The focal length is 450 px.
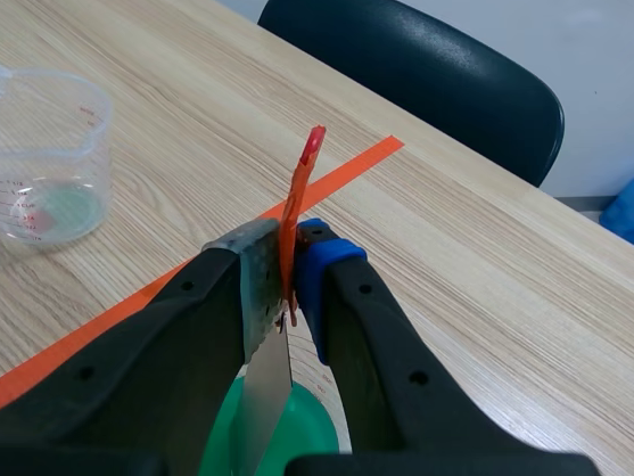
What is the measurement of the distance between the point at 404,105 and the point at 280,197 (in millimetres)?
270

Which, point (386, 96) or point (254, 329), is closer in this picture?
point (254, 329)

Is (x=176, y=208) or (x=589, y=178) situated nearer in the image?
(x=176, y=208)

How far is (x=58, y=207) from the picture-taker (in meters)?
0.28

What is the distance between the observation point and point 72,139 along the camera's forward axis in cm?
32.3

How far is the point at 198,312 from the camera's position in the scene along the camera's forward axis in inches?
3.33

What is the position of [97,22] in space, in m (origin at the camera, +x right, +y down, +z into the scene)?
(-0.264, -0.259, 0.531)

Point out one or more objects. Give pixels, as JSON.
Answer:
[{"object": "grey metal strip", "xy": [263, 376]}]

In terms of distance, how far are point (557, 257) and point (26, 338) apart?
417 millimetres

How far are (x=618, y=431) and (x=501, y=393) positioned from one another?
8.4 centimetres

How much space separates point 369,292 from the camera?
0.298 feet

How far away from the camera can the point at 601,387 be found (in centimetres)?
31.6

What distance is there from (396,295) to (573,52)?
112.3cm

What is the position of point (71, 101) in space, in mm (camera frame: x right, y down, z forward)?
(-168, -93, 304)

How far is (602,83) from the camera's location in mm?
1221

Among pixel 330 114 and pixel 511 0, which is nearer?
pixel 330 114

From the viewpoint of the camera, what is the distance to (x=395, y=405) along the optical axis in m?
0.06

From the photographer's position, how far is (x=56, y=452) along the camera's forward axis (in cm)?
4.5
